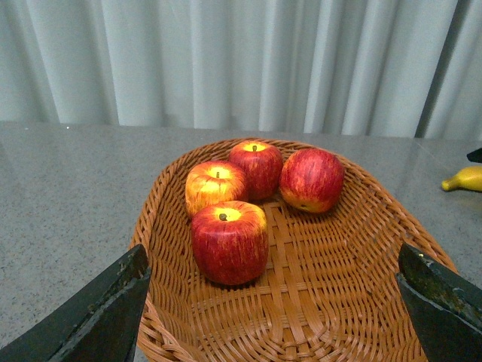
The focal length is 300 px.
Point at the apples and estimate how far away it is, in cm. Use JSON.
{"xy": [230, 241], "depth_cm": 23.3}
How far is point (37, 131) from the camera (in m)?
0.61
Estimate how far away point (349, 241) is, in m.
0.32
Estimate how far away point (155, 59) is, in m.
0.62
